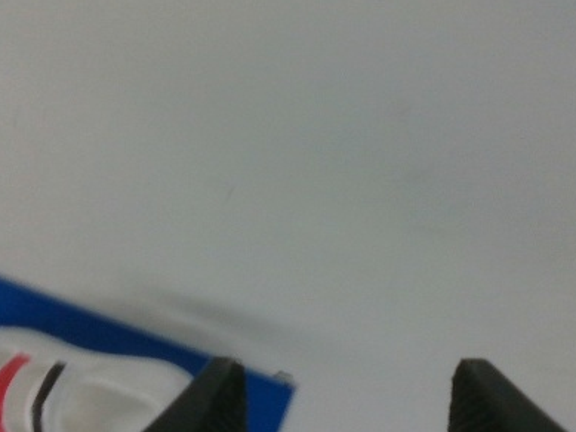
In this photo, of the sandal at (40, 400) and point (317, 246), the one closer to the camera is the sandal at (40, 400).
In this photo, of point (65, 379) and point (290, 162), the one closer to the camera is point (65, 379).
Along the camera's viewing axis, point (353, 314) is 34.8 centimetres out.
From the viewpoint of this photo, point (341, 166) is 36.4 centimetres away.
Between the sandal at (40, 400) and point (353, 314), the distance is 15.5 centimetres.
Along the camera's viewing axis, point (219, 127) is 36.3 centimetres out.
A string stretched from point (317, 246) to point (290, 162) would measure 4.8 centimetres.
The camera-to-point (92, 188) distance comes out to 35.0 centimetres.
